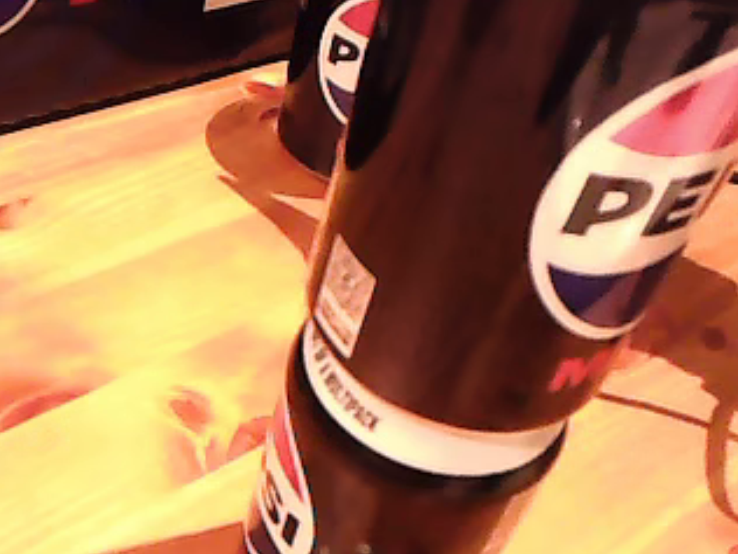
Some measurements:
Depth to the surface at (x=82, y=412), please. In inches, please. ~13 inches
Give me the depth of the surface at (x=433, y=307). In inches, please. ~7 inches
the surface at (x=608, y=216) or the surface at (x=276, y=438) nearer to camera the surface at (x=608, y=216)
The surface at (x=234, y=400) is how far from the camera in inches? ~14 inches
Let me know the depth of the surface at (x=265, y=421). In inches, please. ~14 inches
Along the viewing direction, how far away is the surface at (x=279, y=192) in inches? ~17 inches
